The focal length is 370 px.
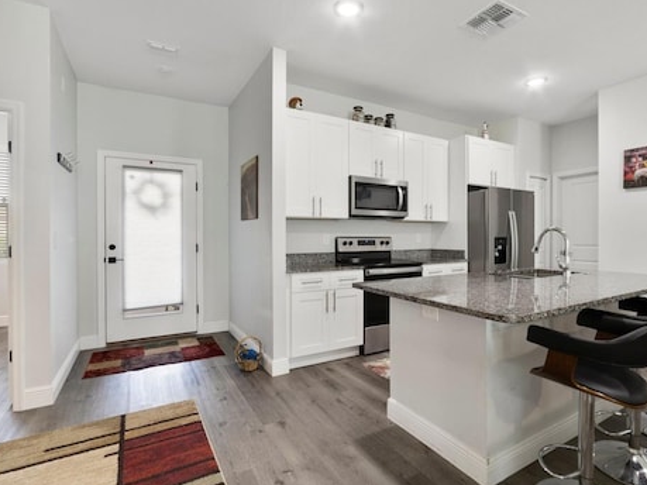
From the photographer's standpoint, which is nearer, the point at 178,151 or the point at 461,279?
the point at 461,279

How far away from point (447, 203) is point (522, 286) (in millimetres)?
2888

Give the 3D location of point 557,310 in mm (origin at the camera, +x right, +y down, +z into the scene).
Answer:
(929, 271, 1353)

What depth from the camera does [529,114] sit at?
483 centimetres

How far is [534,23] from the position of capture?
2.74 metres

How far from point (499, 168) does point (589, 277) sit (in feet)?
9.09

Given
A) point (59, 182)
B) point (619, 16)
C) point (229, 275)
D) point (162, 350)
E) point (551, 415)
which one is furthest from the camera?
point (229, 275)

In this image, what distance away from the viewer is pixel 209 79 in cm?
404

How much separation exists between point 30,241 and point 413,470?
2973 mm

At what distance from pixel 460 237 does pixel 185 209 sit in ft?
11.3

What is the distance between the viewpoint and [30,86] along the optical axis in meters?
2.88

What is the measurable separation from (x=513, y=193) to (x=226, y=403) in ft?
13.5

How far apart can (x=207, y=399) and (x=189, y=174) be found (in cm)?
285

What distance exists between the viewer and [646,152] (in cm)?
348

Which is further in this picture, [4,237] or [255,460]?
[4,237]

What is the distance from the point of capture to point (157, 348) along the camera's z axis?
415 centimetres

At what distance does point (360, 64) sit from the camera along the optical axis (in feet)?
11.6

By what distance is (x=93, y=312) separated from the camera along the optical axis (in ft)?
14.2

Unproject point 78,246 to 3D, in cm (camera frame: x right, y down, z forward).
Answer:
(-258, 4, 426)

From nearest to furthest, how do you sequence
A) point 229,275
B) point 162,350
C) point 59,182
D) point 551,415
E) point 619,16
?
point 551,415 < point 619,16 < point 59,182 < point 162,350 < point 229,275

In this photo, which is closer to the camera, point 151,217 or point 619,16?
point 619,16

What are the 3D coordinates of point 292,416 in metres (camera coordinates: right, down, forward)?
(-0.19, 1.18, 2.51)

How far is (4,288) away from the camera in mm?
5335
